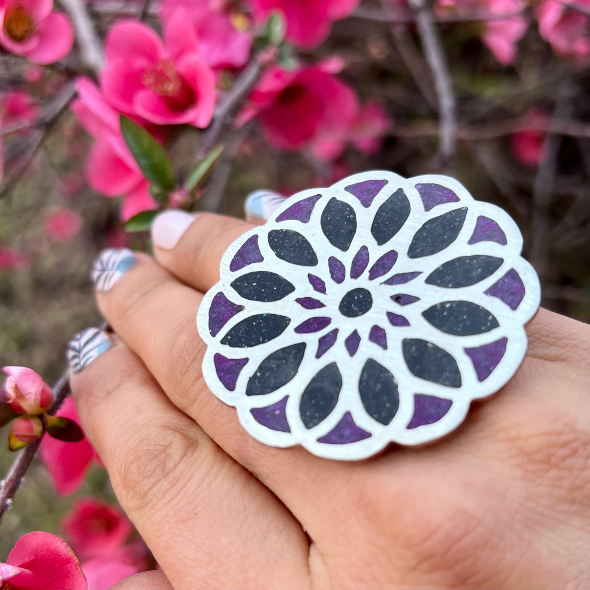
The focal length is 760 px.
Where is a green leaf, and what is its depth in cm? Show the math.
Pixel: (148, 154)
Edge pixels: (121, 115), (172, 189)
Span in the image = sqrt((172 - 121)**2 + (189 - 115)**2) = 90 px
Real span ~ 2.2 cm
Depth = focal length * real span / span in the image = 760 * 2.2 / 90 = 18.6 cm
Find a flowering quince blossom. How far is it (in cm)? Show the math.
Pixel: (159, 72)
Edge pixels: (108, 34), (212, 112)
Span in the image = sqrt((212 - 108)**2 + (112 - 34)**2) = 130 px
Real span ~ 3.3 cm
Depth = focal length * real span / span in the image = 760 * 3.3 / 130 = 19.3 cm
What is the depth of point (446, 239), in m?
0.147
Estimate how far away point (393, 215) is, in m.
0.152
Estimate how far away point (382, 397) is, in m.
0.135
